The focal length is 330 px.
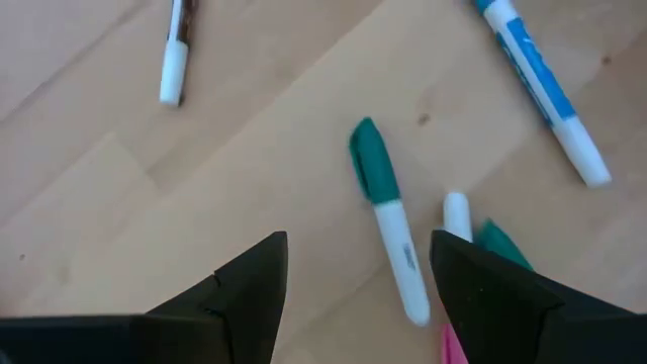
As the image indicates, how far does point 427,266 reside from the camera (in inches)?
5.45

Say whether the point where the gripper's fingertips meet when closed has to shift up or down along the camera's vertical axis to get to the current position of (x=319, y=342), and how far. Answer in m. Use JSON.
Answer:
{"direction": "down", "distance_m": 0.047}

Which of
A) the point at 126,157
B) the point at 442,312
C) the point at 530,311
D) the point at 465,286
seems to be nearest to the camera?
the point at 530,311

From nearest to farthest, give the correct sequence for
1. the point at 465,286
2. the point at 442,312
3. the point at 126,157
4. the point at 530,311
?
the point at 530,311 → the point at 465,286 → the point at 442,312 → the point at 126,157

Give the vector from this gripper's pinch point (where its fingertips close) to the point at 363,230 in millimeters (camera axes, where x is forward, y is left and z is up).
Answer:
(33, -6, 0)

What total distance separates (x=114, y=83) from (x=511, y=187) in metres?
0.19

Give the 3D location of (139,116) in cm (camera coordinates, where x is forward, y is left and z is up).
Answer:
(15.8, 9.1, 3.3)

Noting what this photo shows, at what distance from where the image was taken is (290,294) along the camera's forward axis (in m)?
0.14

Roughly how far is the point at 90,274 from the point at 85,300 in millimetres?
12

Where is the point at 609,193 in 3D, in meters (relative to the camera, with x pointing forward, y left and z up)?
(0.136, -0.119, -0.004)

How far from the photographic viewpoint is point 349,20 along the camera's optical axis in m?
0.16

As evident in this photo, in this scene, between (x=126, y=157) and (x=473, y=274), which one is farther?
(x=126, y=157)

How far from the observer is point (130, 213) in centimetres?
15.2

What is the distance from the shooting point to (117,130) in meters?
0.16

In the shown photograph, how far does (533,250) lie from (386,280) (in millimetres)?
62

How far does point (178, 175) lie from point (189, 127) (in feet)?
0.08

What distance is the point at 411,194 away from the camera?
0.14 meters

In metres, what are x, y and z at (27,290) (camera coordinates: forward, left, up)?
(0.150, 0.138, -0.049)

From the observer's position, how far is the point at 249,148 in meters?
0.15

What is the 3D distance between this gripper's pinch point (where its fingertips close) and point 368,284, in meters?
0.04

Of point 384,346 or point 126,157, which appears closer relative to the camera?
point 384,346

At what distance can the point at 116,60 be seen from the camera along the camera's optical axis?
163 mm

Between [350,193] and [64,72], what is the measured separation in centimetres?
15.8

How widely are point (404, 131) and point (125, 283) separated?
14.4 cm

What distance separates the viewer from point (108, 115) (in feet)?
0.52

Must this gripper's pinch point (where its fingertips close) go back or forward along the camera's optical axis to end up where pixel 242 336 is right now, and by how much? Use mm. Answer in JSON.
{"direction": "back", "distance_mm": 44}
